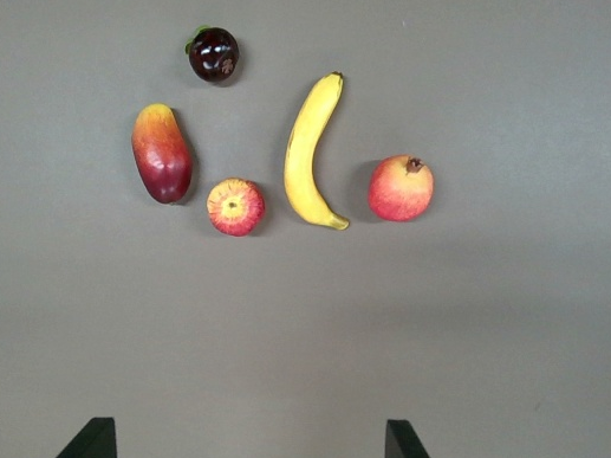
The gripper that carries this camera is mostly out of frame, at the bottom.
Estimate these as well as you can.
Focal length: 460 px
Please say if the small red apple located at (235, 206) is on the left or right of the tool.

left

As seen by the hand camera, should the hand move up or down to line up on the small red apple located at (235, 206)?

up

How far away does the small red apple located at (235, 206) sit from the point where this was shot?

about 54.8 cm

